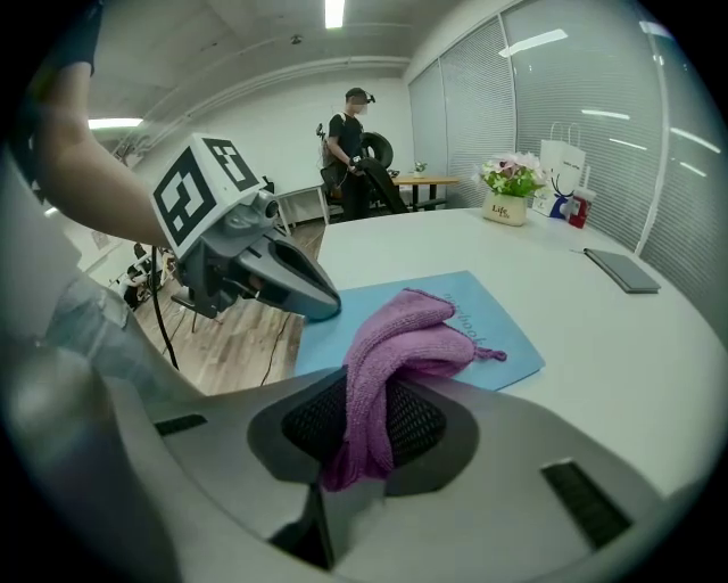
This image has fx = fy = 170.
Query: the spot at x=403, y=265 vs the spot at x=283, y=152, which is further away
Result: The spot at x=283, y=152
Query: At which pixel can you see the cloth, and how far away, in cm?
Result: x=398, y=341, 9.6cm
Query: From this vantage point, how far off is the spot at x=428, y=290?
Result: 19.8cm
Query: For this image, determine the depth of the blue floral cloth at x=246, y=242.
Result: Blue floral cloth not found
